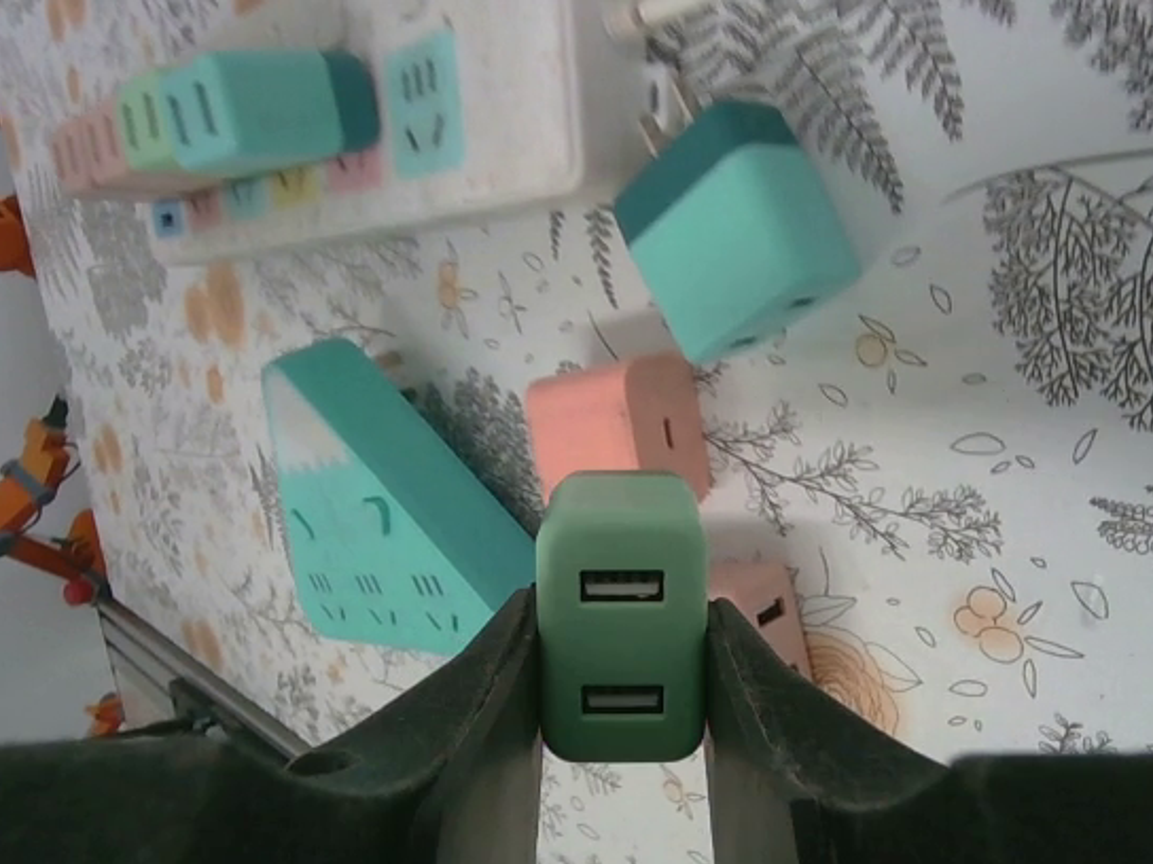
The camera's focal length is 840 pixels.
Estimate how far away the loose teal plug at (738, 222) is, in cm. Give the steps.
True size ≈ 4.5 cm
Edges: (642, 274), (821, 178)
Size in pixels = √((821 - 642)² + (274 - 178)²) = 203 px
Depth = focal length · true size / size in pixels = 840 · 4.5 / 203 = 18.6 cm
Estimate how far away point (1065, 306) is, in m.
0.160
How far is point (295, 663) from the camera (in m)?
0.474
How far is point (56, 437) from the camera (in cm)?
74.3
